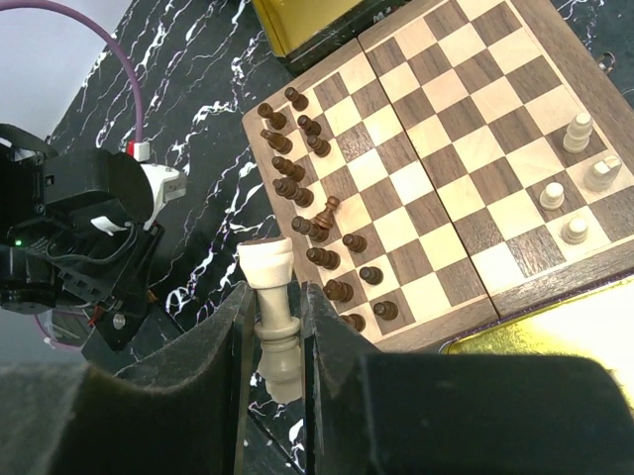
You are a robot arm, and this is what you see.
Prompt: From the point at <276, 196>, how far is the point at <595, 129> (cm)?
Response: 26.6 cm

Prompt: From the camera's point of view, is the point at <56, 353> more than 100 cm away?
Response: No

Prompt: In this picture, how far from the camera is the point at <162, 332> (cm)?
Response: 48.5 cm

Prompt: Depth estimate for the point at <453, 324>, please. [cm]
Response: 33.3 cm

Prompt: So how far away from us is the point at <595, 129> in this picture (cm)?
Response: 31.8 cm

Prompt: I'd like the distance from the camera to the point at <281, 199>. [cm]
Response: 41.8 cm

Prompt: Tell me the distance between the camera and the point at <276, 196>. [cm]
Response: 42.2 cm

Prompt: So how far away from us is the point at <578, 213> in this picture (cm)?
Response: 31.3 cm

